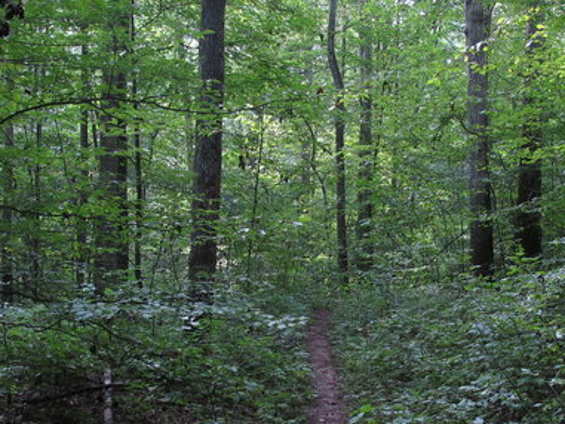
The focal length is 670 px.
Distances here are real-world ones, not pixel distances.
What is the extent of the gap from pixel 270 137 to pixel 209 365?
46.3 feet

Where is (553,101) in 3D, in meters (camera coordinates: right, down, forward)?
(5.17, -2.07, 12.91)

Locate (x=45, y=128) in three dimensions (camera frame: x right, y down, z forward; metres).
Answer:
(-6.13, -2.11, 18.16)

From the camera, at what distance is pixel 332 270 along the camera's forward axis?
22896mm

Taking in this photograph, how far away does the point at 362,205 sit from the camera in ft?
74.8

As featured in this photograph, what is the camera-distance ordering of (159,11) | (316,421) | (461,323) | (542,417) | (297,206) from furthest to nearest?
(297,206) → (159,11) → (461,323) → (316,421) → (542,417)

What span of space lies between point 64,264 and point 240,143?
8.37 meters

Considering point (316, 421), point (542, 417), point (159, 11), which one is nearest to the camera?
point (542, 417)

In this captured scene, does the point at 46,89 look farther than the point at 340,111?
No

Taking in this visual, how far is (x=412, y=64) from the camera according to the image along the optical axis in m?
21.9

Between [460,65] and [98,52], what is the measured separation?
10.3 meters

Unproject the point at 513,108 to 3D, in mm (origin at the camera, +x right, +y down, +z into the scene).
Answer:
(4672, -2045, 13708)

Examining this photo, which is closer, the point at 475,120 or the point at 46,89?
the point at 46,89

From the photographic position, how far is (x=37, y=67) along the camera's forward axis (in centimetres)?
734

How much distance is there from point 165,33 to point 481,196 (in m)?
8.53

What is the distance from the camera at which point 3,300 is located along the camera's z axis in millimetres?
8232

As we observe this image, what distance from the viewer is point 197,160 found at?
11439mm

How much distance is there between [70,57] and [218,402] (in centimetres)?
459

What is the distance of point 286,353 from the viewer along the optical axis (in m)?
12.3

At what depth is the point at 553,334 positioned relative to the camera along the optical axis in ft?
25.7

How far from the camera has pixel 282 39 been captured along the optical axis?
42.3ft

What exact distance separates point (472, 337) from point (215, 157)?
501 cm

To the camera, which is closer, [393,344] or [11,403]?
[11,403]
